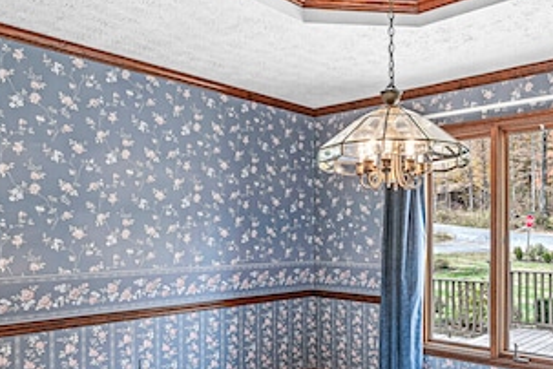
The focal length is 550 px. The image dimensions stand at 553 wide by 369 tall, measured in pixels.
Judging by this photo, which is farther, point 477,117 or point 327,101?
point 327,101

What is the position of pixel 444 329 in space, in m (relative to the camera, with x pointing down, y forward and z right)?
(1.20, 4.28, 1.40)

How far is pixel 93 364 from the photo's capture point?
371 cm

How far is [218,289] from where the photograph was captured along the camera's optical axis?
4469 millimetres

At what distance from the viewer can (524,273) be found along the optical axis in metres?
3.82

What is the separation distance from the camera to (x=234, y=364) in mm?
4465

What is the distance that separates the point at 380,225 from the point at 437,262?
574 millimetres

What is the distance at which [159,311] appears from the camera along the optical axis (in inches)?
160

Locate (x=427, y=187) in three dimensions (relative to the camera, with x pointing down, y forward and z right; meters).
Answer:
(0.02, 4.36, 1.25)

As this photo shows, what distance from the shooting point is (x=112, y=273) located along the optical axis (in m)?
3.86

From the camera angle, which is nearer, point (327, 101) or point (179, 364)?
point (179, 364)

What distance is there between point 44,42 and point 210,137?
1.30m

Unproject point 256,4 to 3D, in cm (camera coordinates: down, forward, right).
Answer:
(-93, 304, -8)

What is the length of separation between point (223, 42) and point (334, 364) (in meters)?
2.95

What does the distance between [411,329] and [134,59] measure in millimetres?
2832

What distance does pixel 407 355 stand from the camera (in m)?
4.09

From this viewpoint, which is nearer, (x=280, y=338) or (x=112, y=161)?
(x=112, y=161)

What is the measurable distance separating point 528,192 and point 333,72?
5.52ft

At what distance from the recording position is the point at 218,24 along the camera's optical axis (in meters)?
3.34

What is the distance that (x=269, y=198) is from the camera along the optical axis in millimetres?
4870

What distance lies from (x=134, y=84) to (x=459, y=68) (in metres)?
2.29
